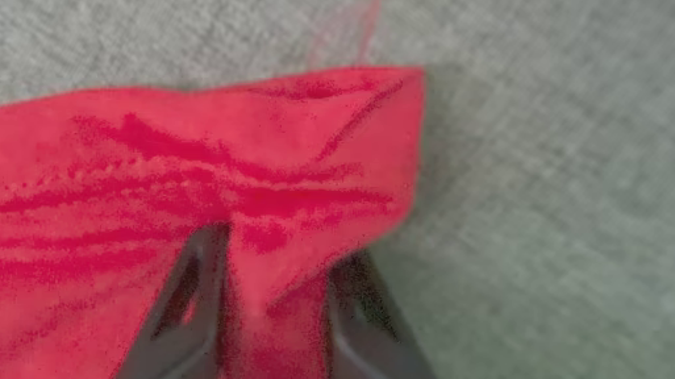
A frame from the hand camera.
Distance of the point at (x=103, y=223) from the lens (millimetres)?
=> 93 millimetres
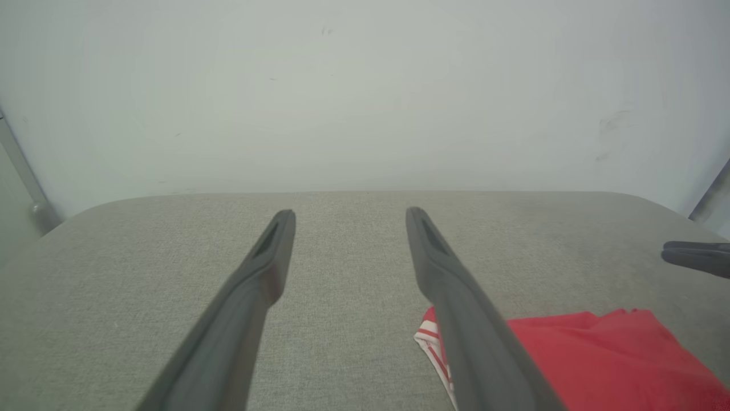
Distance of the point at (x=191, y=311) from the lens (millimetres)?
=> 254 millimetres
